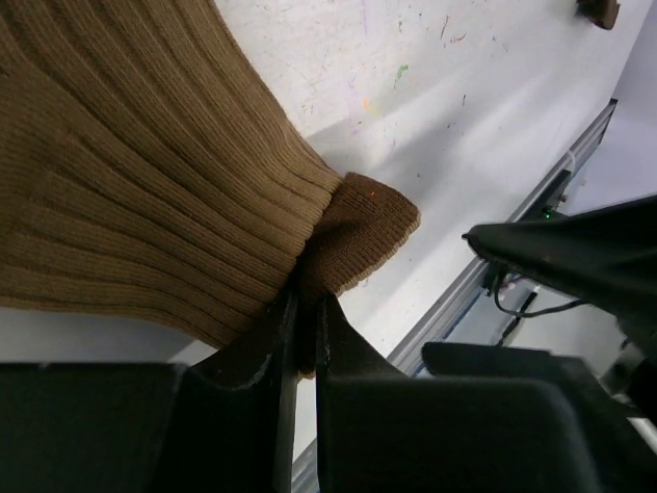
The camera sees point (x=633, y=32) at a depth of 479 mm.
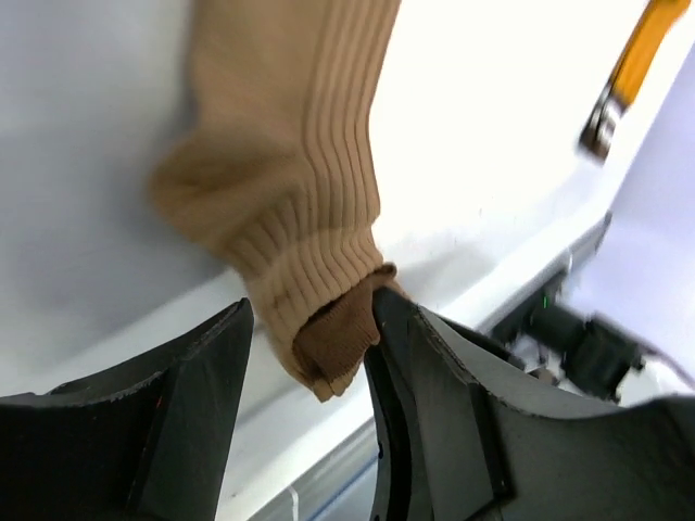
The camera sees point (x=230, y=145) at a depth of 127 mm.
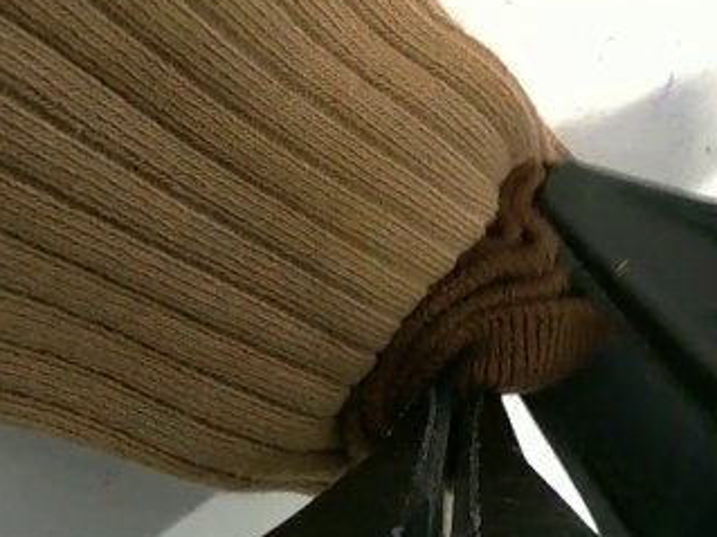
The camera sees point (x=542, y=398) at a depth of 149 mm.
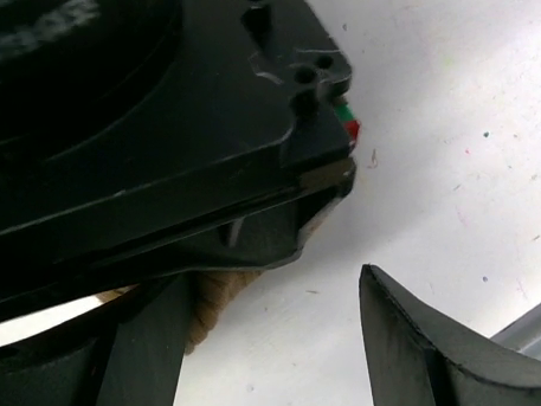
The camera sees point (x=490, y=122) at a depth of 179 mm.
